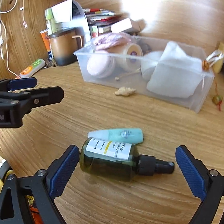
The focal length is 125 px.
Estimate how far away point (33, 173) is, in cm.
12.4
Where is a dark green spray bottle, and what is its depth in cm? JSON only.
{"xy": [115, 160], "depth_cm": 10.7}
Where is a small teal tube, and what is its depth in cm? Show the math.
Position in the image: (120, 135)
Edges: (87, 136), (143, 136)
Size in the image = 143 - 87 = 56 px
Actual size ≈ 7.4 cm
Distance = focal length * actual size / size in the image = 125 * 7.4 / 56 = 16.5 cm
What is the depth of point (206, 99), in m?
0.223
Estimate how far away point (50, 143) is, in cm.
16.1
